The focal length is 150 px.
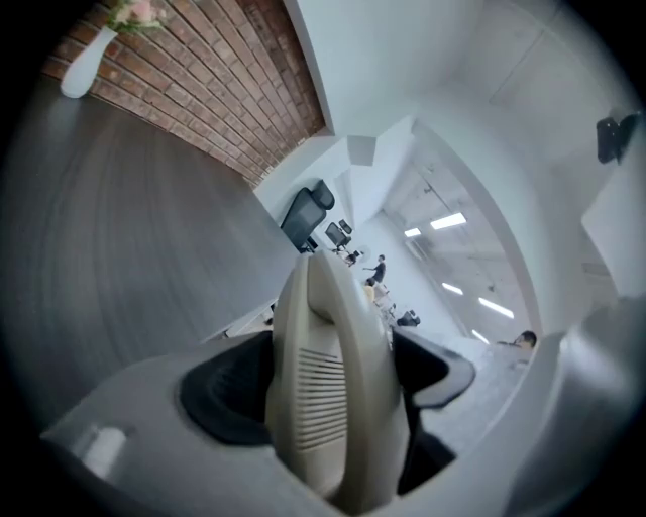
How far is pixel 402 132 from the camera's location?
1035 mm

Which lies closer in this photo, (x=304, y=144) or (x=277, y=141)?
(x=277, y=141)

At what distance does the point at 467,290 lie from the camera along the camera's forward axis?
143.32 inches

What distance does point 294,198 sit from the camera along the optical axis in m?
1.21

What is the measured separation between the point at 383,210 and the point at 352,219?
1.81 meters

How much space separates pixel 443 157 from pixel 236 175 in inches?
64.32

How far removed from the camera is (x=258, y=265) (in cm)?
43.3

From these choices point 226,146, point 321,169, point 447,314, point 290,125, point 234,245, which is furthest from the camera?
point 447,314

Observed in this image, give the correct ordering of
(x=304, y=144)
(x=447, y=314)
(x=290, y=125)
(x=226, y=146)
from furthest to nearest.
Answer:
(x=447, y=314) → (x=304, y=144) → (x=290, y=125) → (x=226, y=146)

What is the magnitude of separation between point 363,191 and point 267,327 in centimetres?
243.7

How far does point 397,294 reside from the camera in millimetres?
4787

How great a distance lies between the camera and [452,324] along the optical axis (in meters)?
4.36

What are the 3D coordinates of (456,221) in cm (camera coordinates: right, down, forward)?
(254.8, -72.0, 246.9)

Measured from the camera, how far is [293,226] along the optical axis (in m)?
1.27

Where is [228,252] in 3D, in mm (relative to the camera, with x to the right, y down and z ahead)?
(-257, -12, 348)

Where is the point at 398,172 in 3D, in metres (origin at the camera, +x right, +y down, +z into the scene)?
(1.489, -1.848, 2.861)

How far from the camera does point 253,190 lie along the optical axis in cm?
107.0

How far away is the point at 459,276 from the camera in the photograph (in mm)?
3726

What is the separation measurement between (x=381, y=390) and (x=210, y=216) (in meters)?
0.51

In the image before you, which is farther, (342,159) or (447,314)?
(447,314)

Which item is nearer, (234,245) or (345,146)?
(234,245)

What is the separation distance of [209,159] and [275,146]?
17.87 inches

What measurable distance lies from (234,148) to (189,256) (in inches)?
31.84
